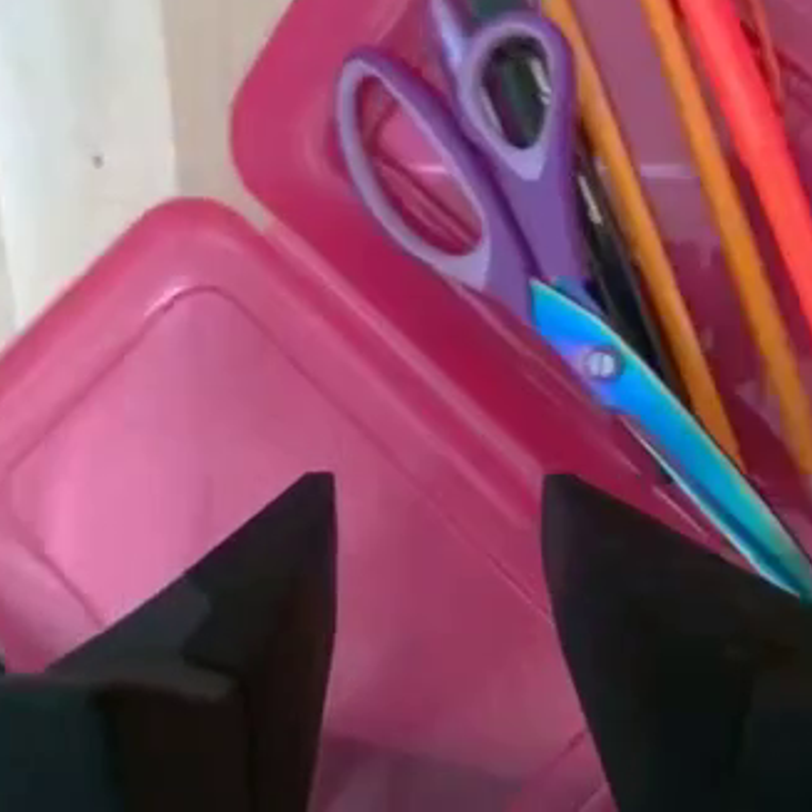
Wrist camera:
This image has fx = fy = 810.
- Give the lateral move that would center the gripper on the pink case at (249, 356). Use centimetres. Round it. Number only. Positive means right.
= -5
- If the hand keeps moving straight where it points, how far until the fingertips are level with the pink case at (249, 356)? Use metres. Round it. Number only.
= 0.14
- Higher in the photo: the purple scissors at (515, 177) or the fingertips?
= the purple scissors at (515, 177)
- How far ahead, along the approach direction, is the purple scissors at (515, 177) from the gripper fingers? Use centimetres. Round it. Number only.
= 13
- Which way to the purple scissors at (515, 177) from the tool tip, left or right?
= right
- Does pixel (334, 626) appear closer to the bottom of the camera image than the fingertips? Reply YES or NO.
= YES
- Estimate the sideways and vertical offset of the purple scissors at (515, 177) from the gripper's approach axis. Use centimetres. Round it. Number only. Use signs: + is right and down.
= [3, -3]
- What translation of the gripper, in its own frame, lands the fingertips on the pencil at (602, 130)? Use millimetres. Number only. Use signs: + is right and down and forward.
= [52, -43, 127]
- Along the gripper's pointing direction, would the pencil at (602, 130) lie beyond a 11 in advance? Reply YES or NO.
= NO
